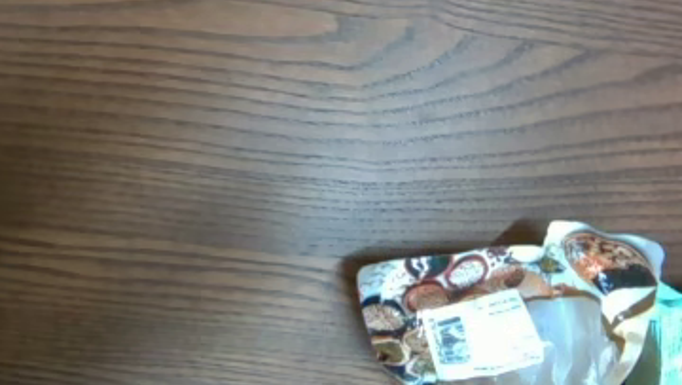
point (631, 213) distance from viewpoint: 0.350 m
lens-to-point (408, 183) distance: 0.327 m
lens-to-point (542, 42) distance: 0.337 m
